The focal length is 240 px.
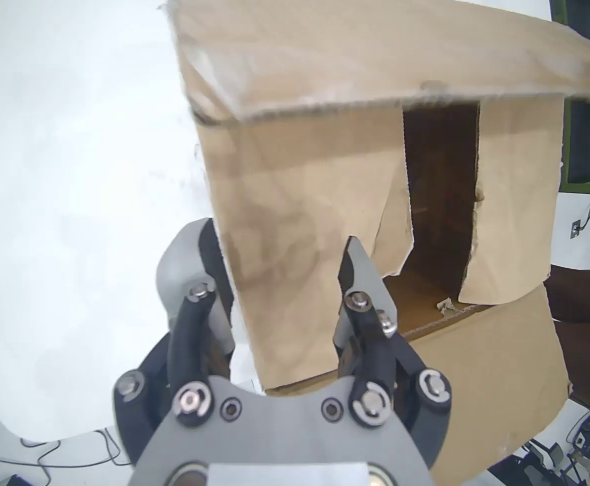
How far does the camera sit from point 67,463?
2.786ft

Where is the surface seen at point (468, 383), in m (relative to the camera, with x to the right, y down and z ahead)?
(0.143, 0.115, 0.193)

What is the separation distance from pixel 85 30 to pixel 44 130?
112 millimetres

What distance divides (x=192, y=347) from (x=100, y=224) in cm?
26.7

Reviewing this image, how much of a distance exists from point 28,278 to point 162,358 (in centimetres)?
30.8

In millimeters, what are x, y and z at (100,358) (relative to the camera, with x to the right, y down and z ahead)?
(-246, 146, 279)

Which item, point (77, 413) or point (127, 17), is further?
point (77, 413)

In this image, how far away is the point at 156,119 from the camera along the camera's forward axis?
249 mm

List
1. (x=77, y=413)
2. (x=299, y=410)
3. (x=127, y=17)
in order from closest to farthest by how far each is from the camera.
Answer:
1. (x=299, y=410)
2. (x=127, y=17)
3. (x=77, y=413)

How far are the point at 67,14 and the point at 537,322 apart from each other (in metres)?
0.548

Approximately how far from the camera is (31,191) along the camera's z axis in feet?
0.738

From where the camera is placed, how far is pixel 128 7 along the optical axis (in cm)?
21.7

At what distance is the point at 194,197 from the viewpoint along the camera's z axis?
278mm

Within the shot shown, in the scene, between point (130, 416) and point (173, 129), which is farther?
point (173, 129)

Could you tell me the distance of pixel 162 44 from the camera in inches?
9.26

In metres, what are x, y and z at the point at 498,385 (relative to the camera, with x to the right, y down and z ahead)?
(0.173, 0.120, 0.195)

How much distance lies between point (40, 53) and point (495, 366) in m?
0.524

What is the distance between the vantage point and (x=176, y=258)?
100mm

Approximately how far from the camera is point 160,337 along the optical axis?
297mm

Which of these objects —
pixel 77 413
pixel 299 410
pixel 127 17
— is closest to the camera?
pixel 299 410

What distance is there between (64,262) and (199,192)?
0.172m

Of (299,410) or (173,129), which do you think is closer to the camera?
(299,410)

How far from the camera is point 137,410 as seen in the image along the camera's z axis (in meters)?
0.061
